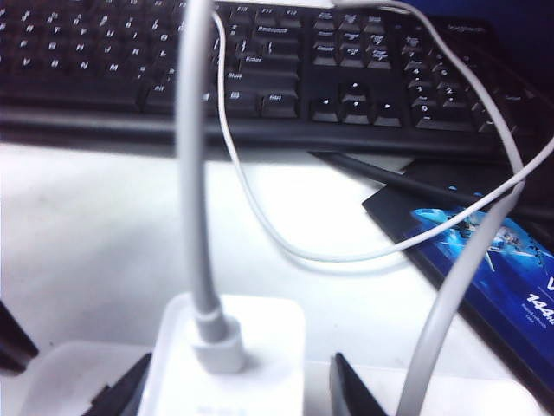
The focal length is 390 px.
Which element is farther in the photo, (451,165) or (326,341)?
(451,165)

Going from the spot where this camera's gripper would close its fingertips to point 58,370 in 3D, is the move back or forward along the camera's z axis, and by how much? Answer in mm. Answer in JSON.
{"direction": "forward", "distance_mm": 50}

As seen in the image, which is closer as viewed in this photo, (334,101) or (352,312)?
(352,312)

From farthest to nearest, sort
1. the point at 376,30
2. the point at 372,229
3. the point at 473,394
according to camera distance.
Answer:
the point at 376,30
the point at 372,229
the point at 473,394

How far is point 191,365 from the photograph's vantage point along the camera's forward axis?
0.274 feet

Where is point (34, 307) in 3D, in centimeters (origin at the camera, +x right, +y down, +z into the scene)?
(-11.8, 4.8, 18.8)

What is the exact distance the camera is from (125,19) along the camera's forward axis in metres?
0.286

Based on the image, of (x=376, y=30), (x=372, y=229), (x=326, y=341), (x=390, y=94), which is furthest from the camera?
(x=376, y=30)

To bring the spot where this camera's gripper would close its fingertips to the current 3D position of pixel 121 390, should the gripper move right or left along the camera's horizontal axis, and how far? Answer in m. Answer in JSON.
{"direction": "left", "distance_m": 0.024}

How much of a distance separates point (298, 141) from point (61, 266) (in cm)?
14.6

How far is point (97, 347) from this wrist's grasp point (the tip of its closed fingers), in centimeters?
8.6

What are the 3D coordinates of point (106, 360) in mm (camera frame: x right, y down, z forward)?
(-66, 58, 149)

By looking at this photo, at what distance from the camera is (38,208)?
8.78 inches

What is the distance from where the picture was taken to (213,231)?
0.719 feet

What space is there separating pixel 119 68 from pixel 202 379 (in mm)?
229

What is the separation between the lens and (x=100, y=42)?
0.268m

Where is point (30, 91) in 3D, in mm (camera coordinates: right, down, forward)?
(-153, -70, 240)

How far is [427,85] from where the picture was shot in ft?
0.853

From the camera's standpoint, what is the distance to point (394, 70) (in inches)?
10.62

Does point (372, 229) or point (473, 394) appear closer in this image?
point (473, 394)

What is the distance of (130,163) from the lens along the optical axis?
0.247 metres

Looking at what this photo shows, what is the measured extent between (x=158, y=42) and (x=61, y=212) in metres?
0.133

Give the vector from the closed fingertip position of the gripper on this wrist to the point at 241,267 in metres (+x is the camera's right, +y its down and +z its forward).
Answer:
(-0.012, -0.005, 0.111)

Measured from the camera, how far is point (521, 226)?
0.718 feet

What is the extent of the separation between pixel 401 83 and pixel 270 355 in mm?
225

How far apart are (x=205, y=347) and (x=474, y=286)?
0.543ft

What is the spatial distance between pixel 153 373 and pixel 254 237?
0.138 metres
